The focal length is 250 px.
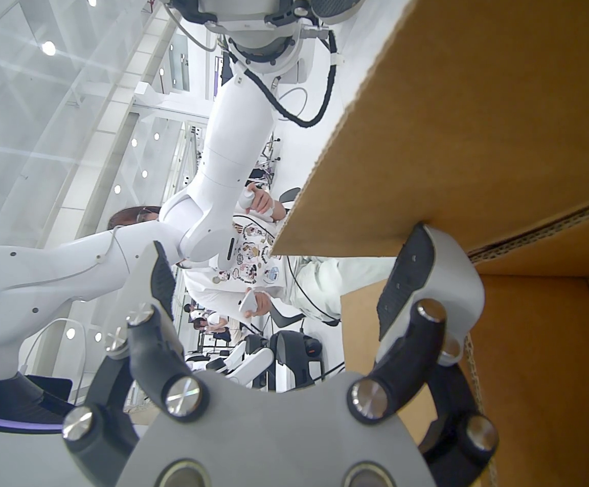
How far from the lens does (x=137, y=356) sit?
6.8 centimetres

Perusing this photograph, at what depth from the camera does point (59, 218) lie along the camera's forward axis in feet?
13.203

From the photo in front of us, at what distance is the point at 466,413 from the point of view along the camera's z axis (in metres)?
0.068

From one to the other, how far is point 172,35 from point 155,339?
7.074 metres

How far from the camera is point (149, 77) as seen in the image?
478.5cm

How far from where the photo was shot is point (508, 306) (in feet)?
0.506

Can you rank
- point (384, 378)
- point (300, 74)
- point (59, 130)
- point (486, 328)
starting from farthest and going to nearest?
point (59, 130), point (300, 74), point (486, 328), point (384, 378)

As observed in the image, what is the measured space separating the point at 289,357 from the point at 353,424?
6.206 ft

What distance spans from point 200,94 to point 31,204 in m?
3.896

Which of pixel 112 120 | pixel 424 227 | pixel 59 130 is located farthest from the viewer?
pixel 112 120

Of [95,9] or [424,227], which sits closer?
[424,227]

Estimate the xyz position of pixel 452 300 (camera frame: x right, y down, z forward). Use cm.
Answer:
(5.0, 1.8, 7.9)

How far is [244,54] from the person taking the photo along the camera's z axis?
0.681 feet

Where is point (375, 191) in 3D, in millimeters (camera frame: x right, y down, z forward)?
(28, -19, 89)

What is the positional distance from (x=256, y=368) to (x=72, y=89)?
19.155 ft

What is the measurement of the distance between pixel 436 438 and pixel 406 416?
11.7cm

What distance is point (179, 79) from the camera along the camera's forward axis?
519.6cm

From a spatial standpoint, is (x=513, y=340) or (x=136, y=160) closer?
(x=513, y=340)

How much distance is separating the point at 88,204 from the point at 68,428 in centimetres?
566.3

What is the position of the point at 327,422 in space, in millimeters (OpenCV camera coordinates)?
(7, 41, 56)

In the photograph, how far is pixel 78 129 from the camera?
13.798 feet

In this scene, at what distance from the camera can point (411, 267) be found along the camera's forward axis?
0.301 feet

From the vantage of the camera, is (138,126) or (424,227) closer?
(424,227)
